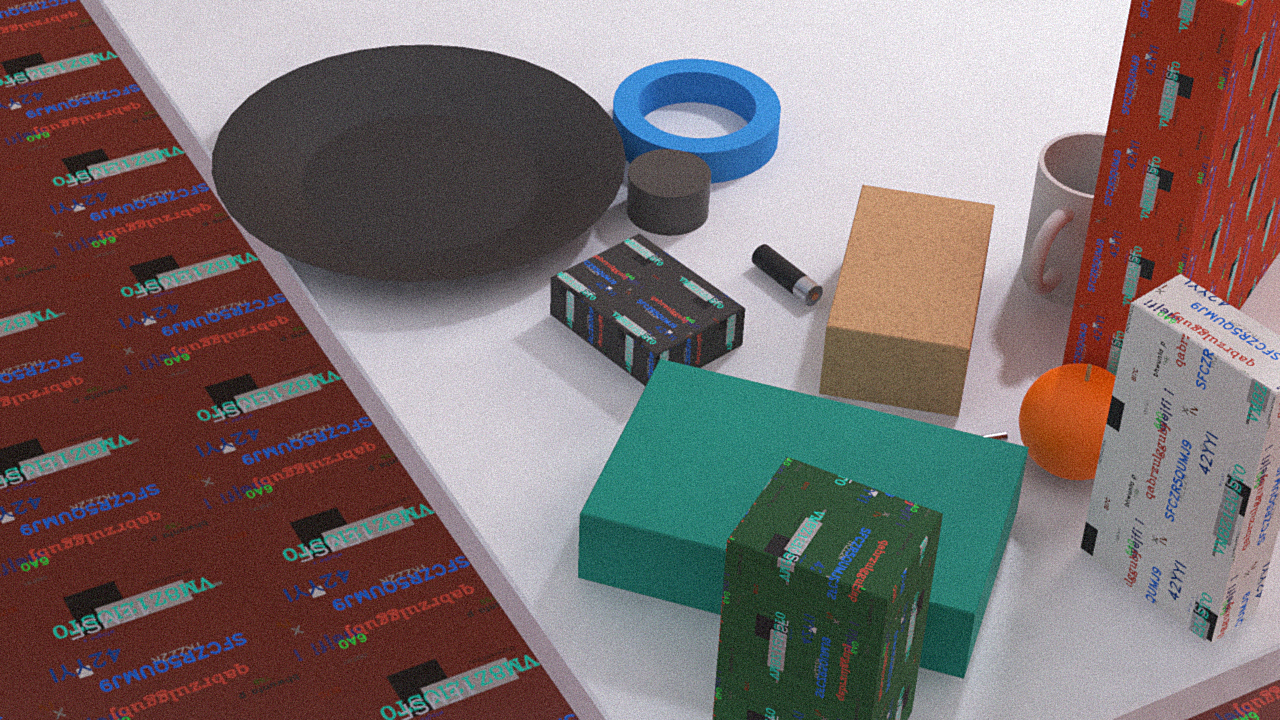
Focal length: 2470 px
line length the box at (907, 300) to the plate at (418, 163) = 0.34 m
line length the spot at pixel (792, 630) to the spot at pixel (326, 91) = 0.62 m
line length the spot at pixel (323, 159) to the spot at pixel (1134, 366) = 0.57 m
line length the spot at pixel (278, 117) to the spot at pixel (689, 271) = 0.31 m
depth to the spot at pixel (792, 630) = 1.12 m
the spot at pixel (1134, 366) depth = 1.22 m
